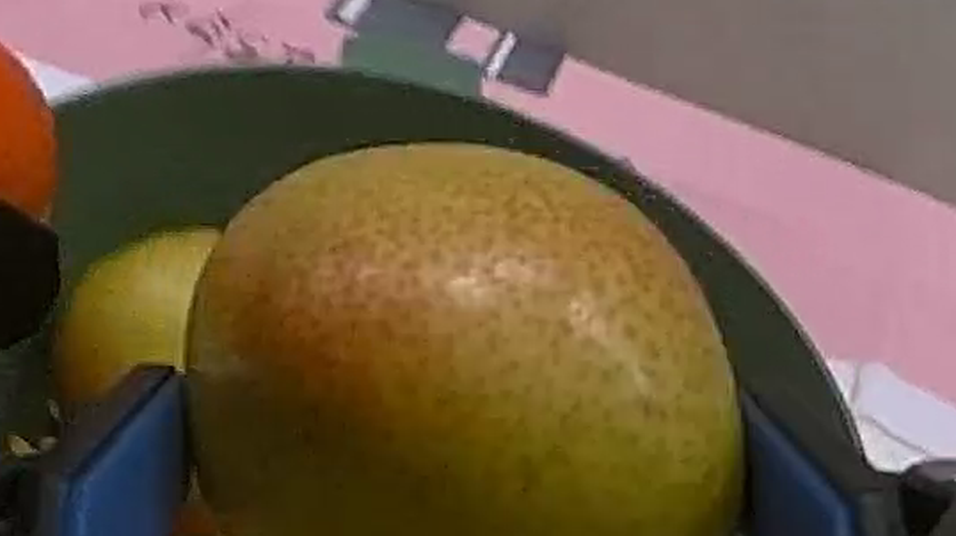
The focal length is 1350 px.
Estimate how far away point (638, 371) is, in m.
0.120
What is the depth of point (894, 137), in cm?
48.0
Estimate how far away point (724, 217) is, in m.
0.425
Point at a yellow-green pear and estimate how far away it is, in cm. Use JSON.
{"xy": [470, 417], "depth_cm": 11.6}
